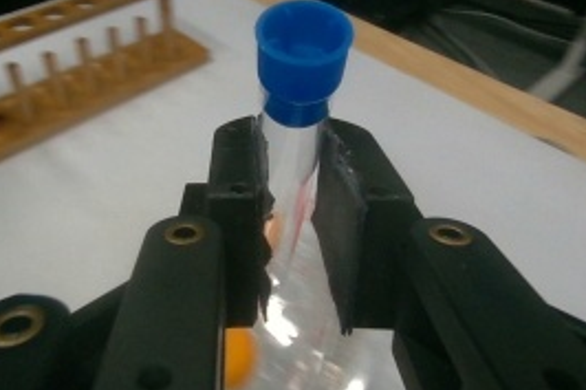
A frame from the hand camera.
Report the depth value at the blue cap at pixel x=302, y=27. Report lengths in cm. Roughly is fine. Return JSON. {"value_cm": 7}
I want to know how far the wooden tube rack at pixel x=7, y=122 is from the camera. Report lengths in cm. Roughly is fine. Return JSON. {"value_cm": 41}
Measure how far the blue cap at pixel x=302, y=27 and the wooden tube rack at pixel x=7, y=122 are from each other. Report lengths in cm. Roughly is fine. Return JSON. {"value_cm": 40}
